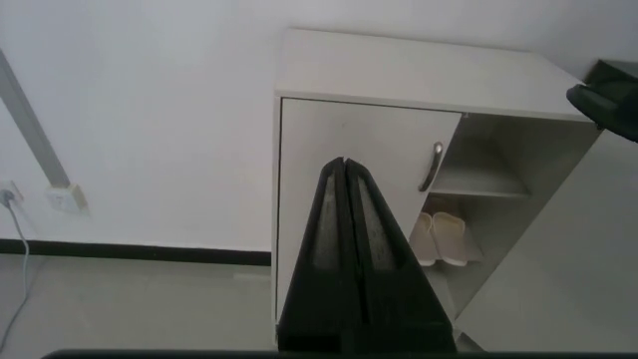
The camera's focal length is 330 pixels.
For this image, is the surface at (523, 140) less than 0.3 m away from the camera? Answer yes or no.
no

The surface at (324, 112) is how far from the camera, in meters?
roughly 0.375 m

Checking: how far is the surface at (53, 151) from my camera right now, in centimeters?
roughly 71.1 cm

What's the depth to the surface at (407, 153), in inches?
roughly 16.6 in

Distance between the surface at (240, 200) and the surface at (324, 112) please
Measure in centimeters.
roughly 49.5 cm

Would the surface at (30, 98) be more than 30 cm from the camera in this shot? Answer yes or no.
yes

